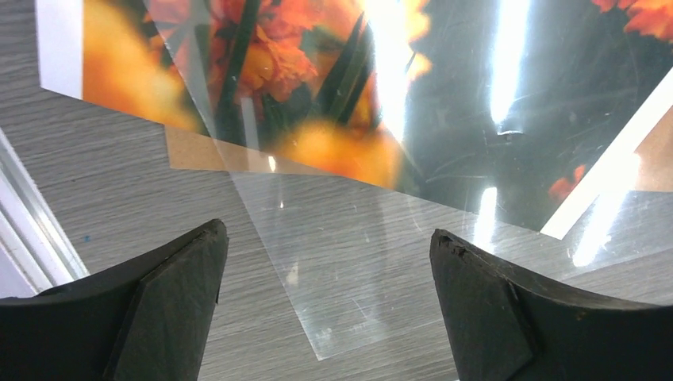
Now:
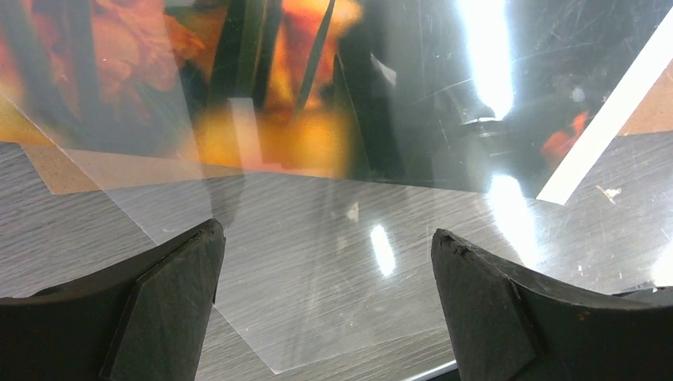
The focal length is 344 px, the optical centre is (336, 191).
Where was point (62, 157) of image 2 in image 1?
[189, 139]
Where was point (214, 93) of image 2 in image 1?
[315, 107]
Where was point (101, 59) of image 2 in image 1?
[245, 72]
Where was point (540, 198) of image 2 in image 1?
[543, 232]
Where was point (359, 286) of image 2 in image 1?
[386, 290]
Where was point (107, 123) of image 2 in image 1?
[231, 118]
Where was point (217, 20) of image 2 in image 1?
[332, 58]
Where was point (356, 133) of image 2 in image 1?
[409, 155]
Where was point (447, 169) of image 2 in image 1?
[473, 195]
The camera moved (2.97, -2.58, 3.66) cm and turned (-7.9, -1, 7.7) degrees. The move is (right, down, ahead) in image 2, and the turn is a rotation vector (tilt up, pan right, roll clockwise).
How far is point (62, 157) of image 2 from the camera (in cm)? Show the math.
Same point in image 1: (189, 139)
Lens distortion: small
Corrected for the turn = (189, 139) rotated by (7.9, 1, -7.7) degrees = (183, 110)
Disparity in x = 183 − 62 = 121 px
Pixels from centre = 183 − 336 = -153 px
Depth = (focal length × move right − pixels from centre × move ahead) ÷ disparity = (344 × 2.97 − (-153) × 3.66) ÷ 121 = (1021.68 − (-559.98)) ÷ 121 = 1581.66 ÷ 121 = 13.1 cm
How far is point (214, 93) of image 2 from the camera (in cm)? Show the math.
Same point in image 1: (315, 107)
Lens distortion: small
Corrected for the turn = (315, 107) rotated by (7.9, 1, -7.7) degrees = (305, 58)
Disparity in x = 305 − 214 = 91 px
Pixels from centre = 305 − 336 = -31 px
Depth = (focal length × move right − pixels from centre × move ahead) ÷ disparity = (344 × 2.97 − (-31) × 3.66) ÷ 91 = (1021.68 − (-113.46)) ÷ 91 = 1135.14 ÷ 91 = 12.5 cm
